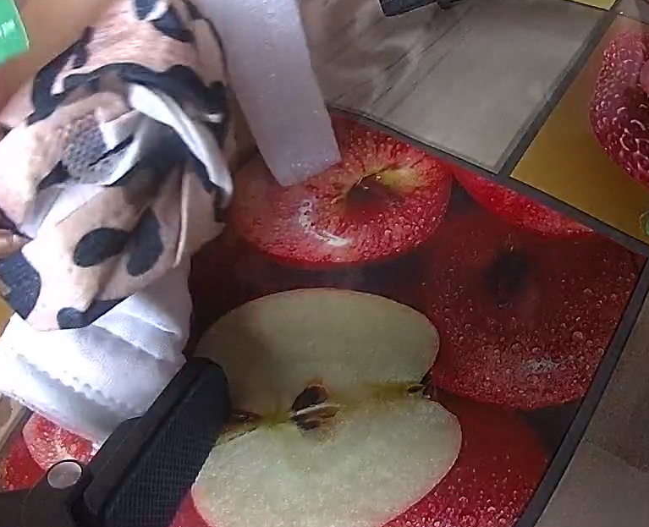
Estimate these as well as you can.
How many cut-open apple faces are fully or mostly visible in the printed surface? There is one cut-open apple face in the print.
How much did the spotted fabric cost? The photo can't show what the spotted fabric cost, so I can't tell.
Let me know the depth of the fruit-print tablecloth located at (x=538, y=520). 3.6 inches
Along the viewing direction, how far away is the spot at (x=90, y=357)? 3.7 inches
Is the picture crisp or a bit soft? A bit soft
